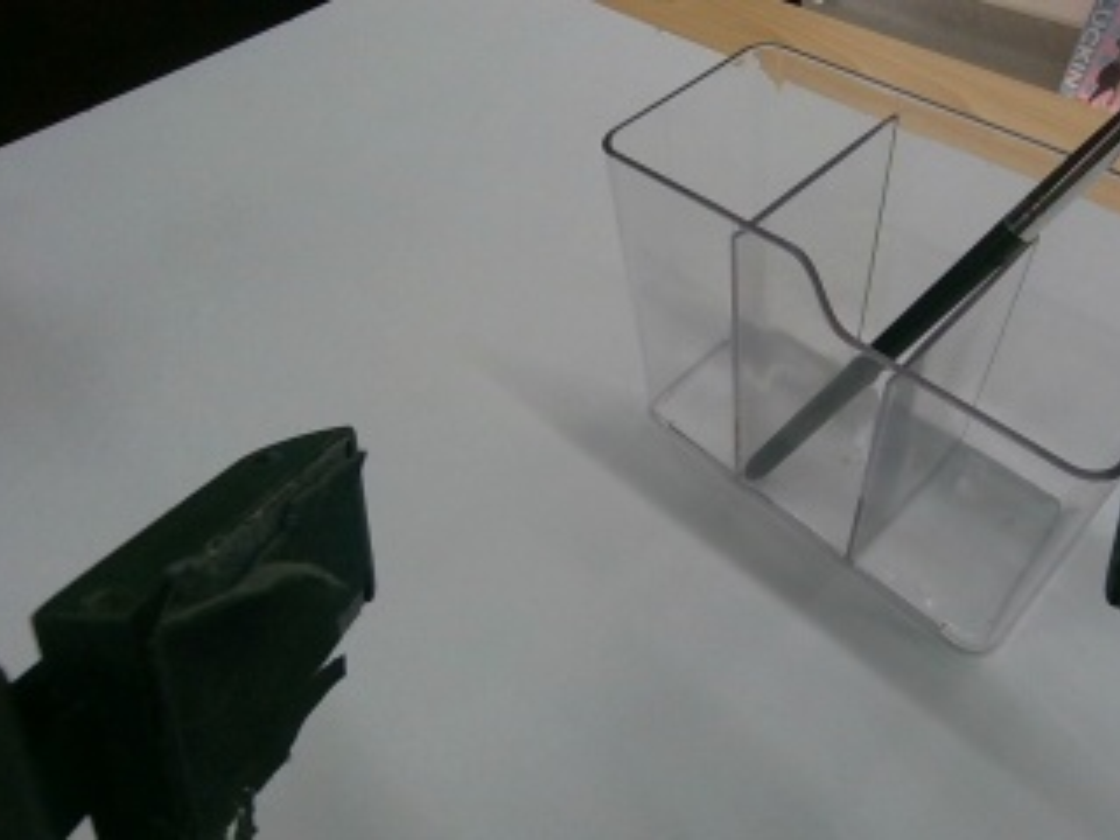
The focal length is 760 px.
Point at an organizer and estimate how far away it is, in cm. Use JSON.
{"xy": [810, 187], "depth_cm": 17.0}
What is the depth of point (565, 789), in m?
0.188
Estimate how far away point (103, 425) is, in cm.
27.4
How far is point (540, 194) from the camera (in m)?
0.335
